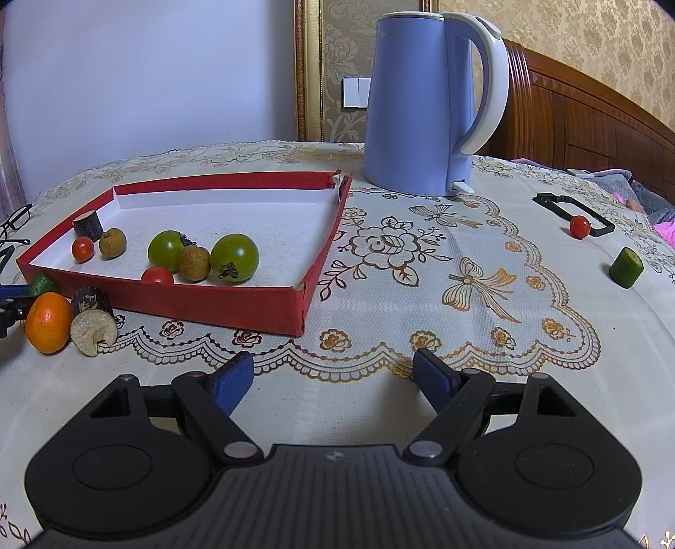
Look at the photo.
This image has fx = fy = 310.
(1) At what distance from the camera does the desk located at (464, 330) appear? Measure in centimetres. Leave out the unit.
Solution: 18.1
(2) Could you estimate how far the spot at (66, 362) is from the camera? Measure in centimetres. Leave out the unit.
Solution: 15.2
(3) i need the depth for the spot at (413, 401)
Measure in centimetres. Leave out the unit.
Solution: 14.3
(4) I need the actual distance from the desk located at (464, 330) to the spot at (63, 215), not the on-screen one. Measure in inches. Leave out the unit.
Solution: 22.6
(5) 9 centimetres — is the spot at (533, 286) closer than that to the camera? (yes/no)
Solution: No
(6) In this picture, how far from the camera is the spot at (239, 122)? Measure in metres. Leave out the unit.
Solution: 0.856
